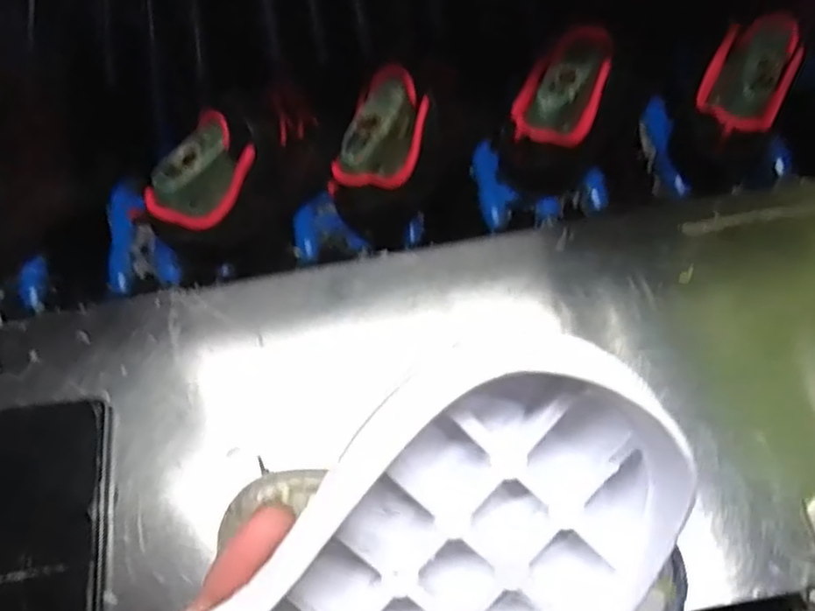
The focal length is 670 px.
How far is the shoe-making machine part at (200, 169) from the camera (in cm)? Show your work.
Edge pixels: (228, 120), (152, 217)
Physical size ≈ 8.1 cm
Apparent size = sqrt((228 - 152)^2 + (217 - 120)^2) = 123 px
Distance from the camera = focal length * physical size / apparent size = 670 * 8.1 / 123 = 44.1 cm
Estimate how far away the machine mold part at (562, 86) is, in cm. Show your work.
Edge pixels: (581, 25), (543, 144)
Physical size ≈ 8.4 cm
Apparent size = sqrt((581 - 543)^2 + (144 - 25)^2) = 125 px
Distance from the camera = focal length * physical size / apparent size = 670 * 8.4 / 125 = 45.0 cm
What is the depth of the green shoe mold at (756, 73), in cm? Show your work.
Edge pixels: (781, 12), (724, 135)
Physical size ≈ 9.0 cm
Apparent size = sqrt((781 - 724)^2 + (135 - 12)^2) = 136 px
Distance from the camera = focal length * physical size / apparent size = 670 * 9.0 / 136 = 44.3 cm
